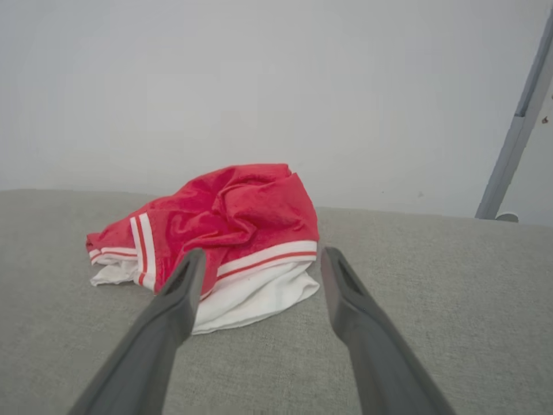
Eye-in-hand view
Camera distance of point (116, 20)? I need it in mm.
Roughly 444 mm from the viewpoint.
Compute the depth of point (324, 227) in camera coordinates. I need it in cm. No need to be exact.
Somewhere near 35 cm.
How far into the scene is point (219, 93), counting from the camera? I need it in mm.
Its depth is about 490 mm.
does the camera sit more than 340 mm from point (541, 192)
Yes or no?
yes
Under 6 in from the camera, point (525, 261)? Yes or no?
no
